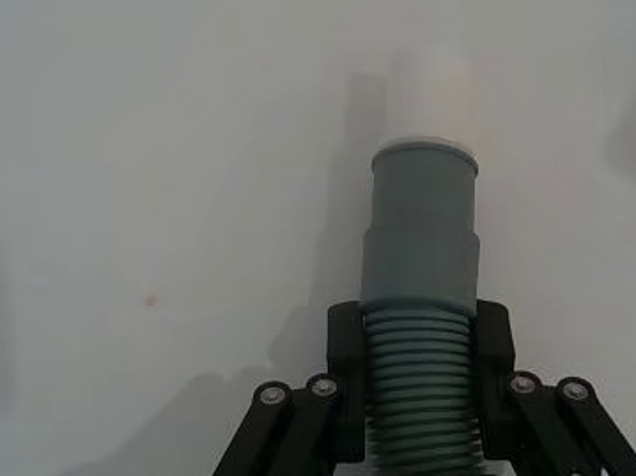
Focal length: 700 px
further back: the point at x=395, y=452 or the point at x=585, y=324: The point at x=585, y=324.
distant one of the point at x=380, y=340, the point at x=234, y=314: The point at x=234, y=314.
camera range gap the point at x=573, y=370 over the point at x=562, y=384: 1.6 inches.
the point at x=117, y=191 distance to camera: 7.8 inches.
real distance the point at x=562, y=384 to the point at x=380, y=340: 1.7 inches.
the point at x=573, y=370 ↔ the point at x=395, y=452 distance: 2.6 inches.
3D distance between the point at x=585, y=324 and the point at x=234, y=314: 3.9 inches.
